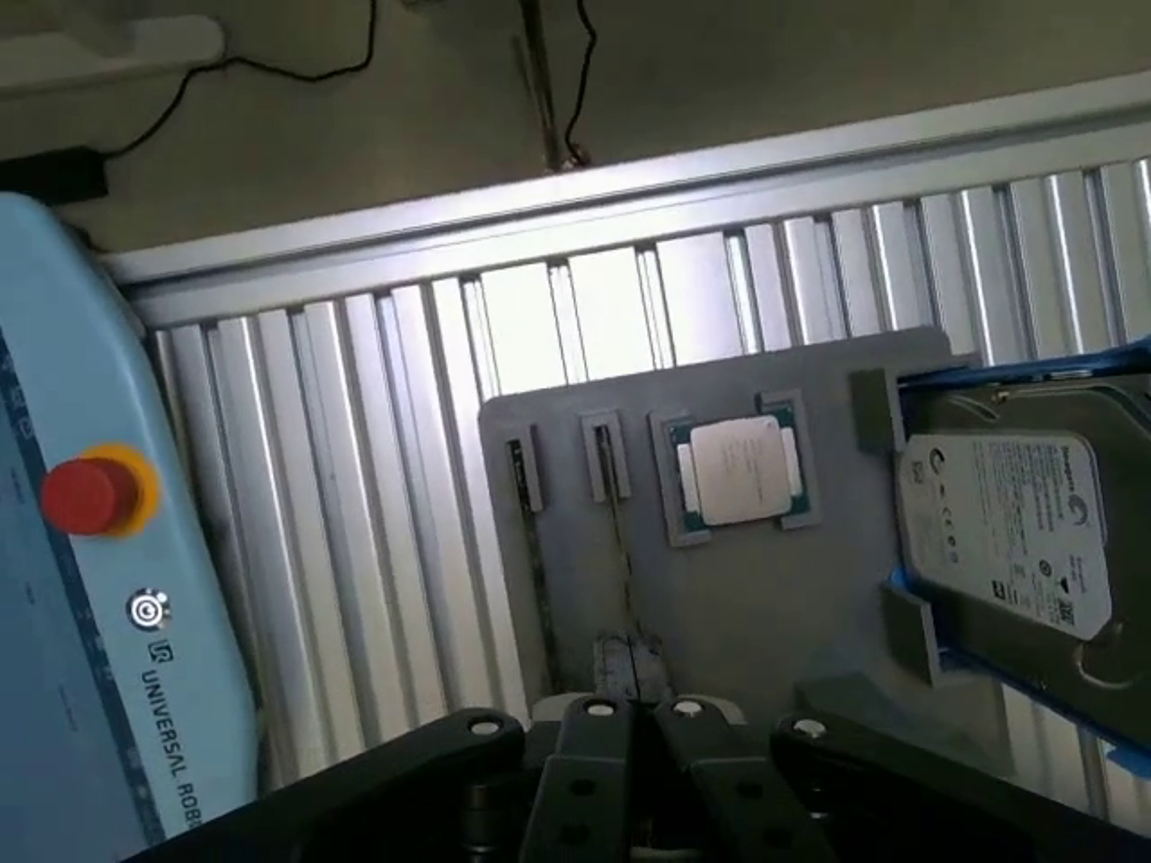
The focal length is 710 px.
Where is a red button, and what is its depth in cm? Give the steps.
Pixel: (90, 495)
Edges: (89, 459), (89, 534)
Span in the image = 534 − 459 = 75 px
True span ≈ 2.8 cm
Distance = focal length × true span ÷ span in the image = 710 × 2.8 ÷ 75 = 26.5 cm
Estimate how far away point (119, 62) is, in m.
1.149
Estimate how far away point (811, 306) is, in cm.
31.3
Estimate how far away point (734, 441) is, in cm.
29.4
